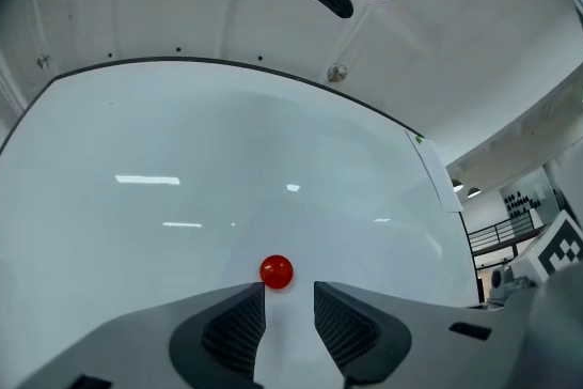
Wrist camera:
Question: Looking at this photo, what's the depth of the magnet?
Answer: About 136 mm

Question: Could a parallel gripper set to 66 mm close around the magnet? Write 1 for yes and 0 for no.
Answer: 1

